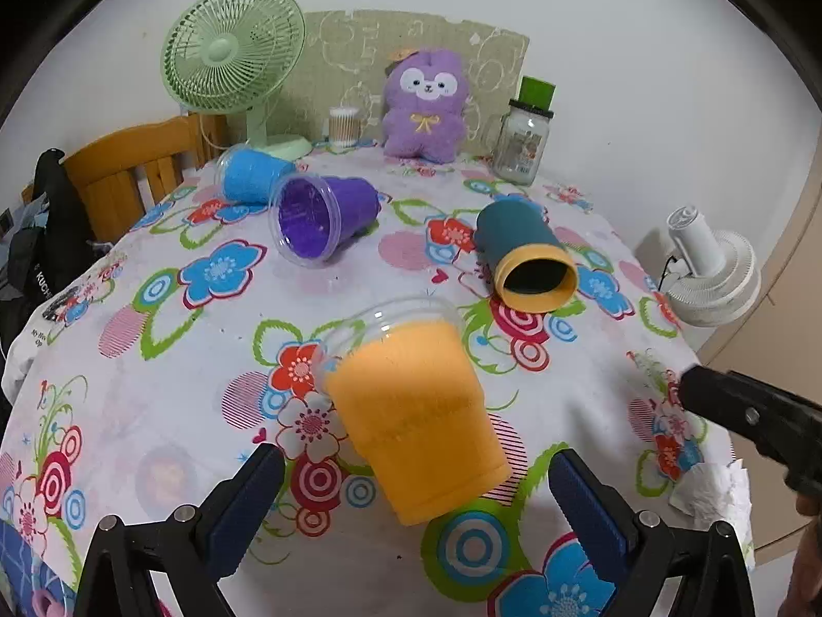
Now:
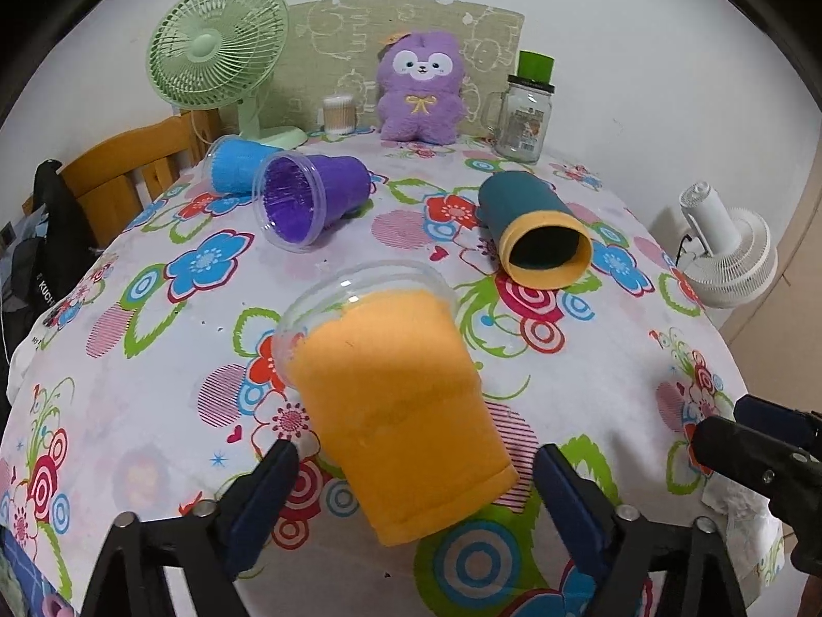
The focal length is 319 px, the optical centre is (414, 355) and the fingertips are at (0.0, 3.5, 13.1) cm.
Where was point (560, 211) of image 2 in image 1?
[551, 244]
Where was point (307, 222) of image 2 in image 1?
[319, 239]
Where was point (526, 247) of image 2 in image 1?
[519, 276]
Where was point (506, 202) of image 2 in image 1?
[503, 232]
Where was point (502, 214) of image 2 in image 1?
[498, 243]
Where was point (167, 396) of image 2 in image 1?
[189, 399]
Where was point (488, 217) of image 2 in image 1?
[485, 243]
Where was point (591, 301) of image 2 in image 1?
[575, 324]
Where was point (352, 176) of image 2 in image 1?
[362, 198]
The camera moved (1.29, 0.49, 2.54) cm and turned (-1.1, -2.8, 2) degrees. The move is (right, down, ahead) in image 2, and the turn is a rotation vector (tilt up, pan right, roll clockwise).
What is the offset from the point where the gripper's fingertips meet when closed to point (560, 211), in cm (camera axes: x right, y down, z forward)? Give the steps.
Same point in image 1: (551, 244)
Lens distortion: too large to triangulate
Estimated depth ≈ 17.8 cm
Right of the camera ≈ 9.6 cm
Down from the camera ≈ -9.5 cm
From the fingertips = (right, down, depth) − fingertips = (9.6, -9.5, 17.8) − (0.0, 3.5, 13.1) = (9.6, -13.0, 4.7) cm
Is that point where the fingertips would close? no
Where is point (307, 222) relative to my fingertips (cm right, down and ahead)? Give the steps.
Same point in image 1: (319, 239)
Lens distortion: too large to triangulate
Estimated depth ≈ 23.4 cm
Right of the camera ≈ -8.8 cm
Down from the camera ≈ -10.9 cm
From the fingertips = (right, down, depth) − fingertips = (-8.8, -10.9, 23.4) − (0.0, 3.5, 13.1) = (-8.8, -14.4, 10.3) cm
Is that point where the fingertips would close? no
